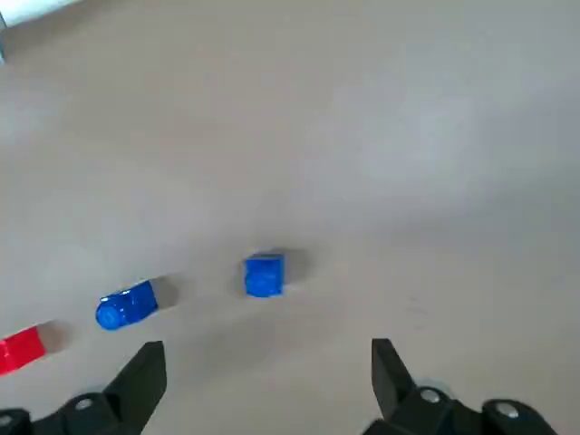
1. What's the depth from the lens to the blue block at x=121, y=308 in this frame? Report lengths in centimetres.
The blue block at x=121, y=308 lies at roughly 31.5cm from the camera.
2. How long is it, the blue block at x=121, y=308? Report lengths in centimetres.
Based on the photo, the length of the blue block at x=121, y=308 is estimated at 5.7cm.
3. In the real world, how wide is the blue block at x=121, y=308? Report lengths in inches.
The true width of the blue block at x=121, y=308 is 1.2in.
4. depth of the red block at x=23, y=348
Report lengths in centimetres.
Measured from the camera, the red block at x=23, y=348 is 35.9cm away.
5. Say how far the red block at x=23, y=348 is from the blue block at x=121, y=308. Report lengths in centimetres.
The red block at x=23, y=348 and the blue block at x=121, y=308 sit about 14.1cm from each other.
